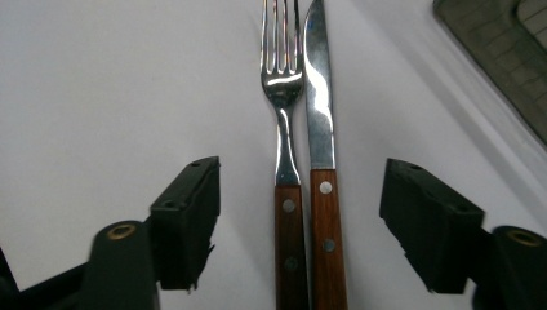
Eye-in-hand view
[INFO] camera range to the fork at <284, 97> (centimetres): 15
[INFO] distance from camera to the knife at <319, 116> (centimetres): 15
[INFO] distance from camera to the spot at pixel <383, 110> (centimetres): 16
